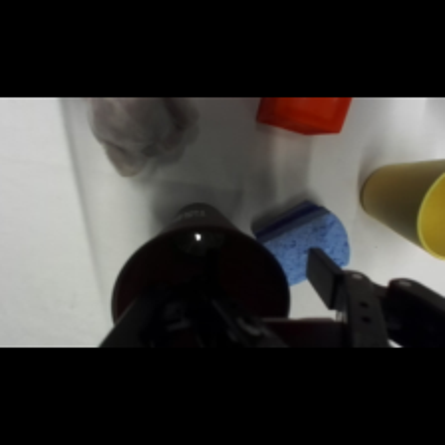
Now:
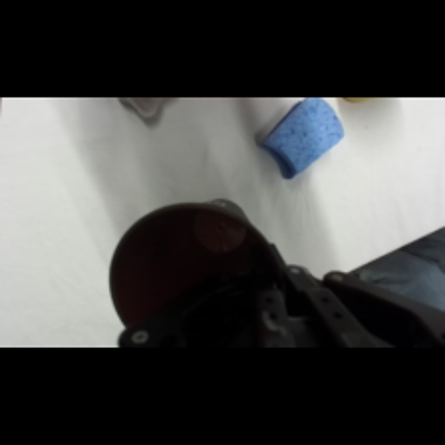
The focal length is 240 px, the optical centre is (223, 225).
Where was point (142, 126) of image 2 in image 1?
[124, 170]
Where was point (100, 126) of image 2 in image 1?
[72, 154]
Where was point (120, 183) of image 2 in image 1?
[79, 225]
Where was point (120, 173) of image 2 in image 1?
[82, 215]
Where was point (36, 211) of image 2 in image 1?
out of view
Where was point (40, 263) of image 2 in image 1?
out of view
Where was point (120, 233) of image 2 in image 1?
[64, 277]
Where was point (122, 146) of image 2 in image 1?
[93, 185]
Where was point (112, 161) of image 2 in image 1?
[76, 199]
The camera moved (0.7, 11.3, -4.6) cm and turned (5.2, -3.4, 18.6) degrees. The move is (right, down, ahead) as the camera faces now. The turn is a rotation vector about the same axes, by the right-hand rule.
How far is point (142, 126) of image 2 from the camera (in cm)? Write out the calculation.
Match in image 1: (124, 170)
Lens distortion: small
Corrected for the turn = (124, 170) rotated by (-5.2, 3.4, -18.6) degrees = (133, 224)
Shift in y = 224 − 126 = 98 px
Pixels from centre = 224 − 225 = -1 px
Depth = (focal length × move down − pixels from centre × move ahead) ÷ shift = (240 × 11.3 − (-1) × (-4.6)) ÷ 98 = (2712 − 4.6) ÷ 98 = 2707.4 ÷ 98 = 27.6 cm
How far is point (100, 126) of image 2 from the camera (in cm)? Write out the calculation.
Match in image 1: (72, 154)
Lens distortion: small
Corrected for the turn = (72, 154) rotated by (-5.2, 3.4, -18.6) degrees = (82, 226)
Shift in y = 226 − 126 = 100 px
Pixels from centre = 226 − 225 = 1 px
Depth = (focal length × move down − pixels from centre × move ahead) ÷ shift = (240 × 11.3 − 1 × (-4.6)) ÷ 100 = (2712 − (-4.6)) ÷ 100 = 2716.6 ÷ 100 = 27.2 cm
